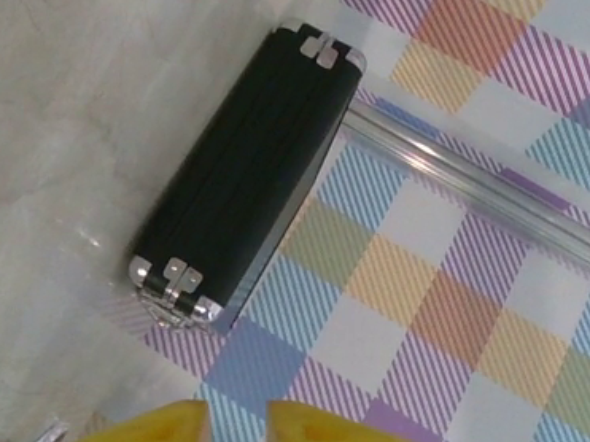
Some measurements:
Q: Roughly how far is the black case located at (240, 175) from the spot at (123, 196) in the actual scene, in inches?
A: 3.5 in
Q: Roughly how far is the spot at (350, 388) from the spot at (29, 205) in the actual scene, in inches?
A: 22.2 in
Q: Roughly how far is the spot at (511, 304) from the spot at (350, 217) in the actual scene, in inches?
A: 8.6 in
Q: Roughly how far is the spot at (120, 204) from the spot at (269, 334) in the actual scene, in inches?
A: 17.2 in
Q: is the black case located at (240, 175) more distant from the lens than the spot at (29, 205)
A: yes
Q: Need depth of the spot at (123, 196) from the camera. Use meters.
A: 0.315 m
